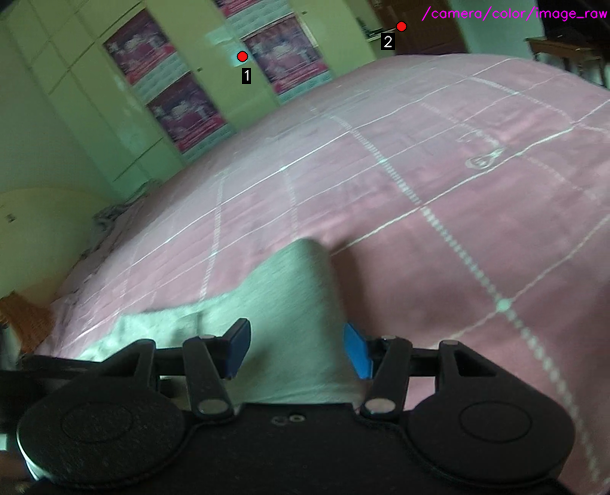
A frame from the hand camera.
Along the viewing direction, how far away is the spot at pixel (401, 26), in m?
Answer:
The depth is 1.689 m.
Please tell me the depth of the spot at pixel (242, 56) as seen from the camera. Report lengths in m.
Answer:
I'd say 1.427 m.
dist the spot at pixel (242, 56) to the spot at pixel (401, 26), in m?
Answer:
Looks like 1.440 m.
